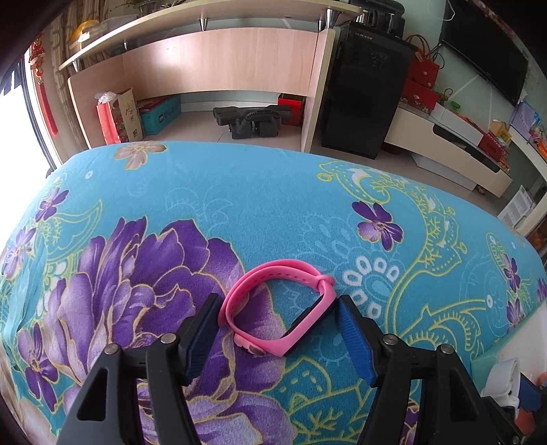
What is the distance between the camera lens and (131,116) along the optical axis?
0.786 metres

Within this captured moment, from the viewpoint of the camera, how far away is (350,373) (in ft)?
0.319

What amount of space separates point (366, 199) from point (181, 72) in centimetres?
129.9

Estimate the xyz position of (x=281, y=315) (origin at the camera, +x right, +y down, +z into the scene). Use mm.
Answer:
(2, 42, 115)

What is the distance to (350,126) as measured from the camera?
893 millimetres

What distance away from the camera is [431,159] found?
3.262 ft

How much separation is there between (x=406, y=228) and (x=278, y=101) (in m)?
1.161

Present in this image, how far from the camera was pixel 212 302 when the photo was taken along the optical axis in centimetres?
10.3

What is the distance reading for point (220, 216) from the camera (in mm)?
149

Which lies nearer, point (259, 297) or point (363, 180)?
point (259, 297)

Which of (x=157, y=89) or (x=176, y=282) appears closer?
(x=176, y=282)

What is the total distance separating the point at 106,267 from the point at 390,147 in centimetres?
137.8

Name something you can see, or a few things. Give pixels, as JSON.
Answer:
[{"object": "pink watch band", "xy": [273, 308]}]

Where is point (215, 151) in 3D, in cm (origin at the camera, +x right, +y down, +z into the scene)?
(-6.4, -9.3, 19.6)

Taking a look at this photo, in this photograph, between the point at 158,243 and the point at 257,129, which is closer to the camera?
the point at 158,243

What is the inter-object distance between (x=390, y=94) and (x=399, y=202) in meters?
0.941

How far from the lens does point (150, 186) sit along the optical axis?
0.530 feet

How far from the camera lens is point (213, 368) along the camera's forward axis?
0.313 ft
